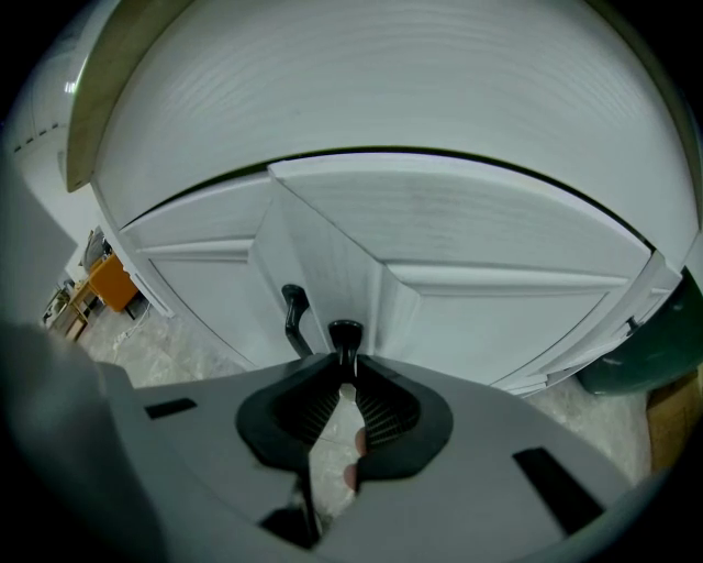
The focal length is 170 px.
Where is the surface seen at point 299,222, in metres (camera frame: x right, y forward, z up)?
(-0.028, 0.083, 0.028)

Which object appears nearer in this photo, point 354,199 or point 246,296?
point 354,199

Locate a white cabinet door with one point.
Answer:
(505, 315)

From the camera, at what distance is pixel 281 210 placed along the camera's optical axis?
68 mm

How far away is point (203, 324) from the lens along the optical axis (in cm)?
21.2

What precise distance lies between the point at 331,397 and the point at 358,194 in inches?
4.64

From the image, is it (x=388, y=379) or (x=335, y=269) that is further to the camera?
(x=335, y=269)

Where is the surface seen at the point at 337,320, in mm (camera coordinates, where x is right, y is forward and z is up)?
(-10, 107, -29)

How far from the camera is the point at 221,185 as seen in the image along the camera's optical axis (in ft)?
0.199

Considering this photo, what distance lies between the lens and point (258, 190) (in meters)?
0.061

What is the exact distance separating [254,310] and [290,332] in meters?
0.057

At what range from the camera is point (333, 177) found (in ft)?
0.208

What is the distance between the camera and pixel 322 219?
0.078m

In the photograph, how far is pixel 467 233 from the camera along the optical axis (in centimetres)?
6.4

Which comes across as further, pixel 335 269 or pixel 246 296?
pixel 246 296

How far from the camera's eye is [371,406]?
0.283ft

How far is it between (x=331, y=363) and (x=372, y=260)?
0.067 meters

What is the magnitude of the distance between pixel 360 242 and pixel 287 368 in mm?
76
